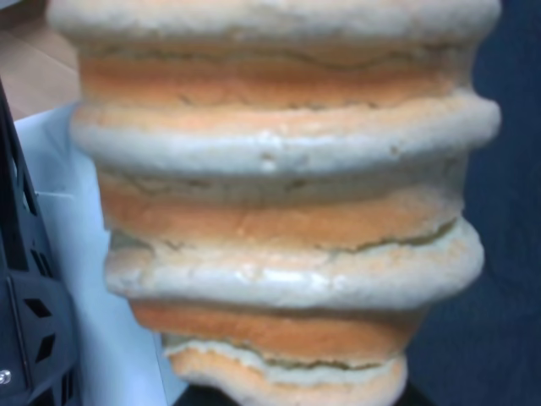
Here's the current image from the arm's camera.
is the surface at <44, 93> nearer to camera compared to the surface at <116, 359>
A) Yes B) No
B
Can you estimate how far the surface at <44, 93> is from the surface at <32, 331>?
A) 41 inches B) 83 inches C) 171 inches
A
The surface at <527, 30> is how far from the surface at <487, 293>?
A) 7 inches B) 2 inches C) 3 inches
A
how far away is the surface at <507, 222> from the camera in this shot
A) 9 inches B) 13 inches
B
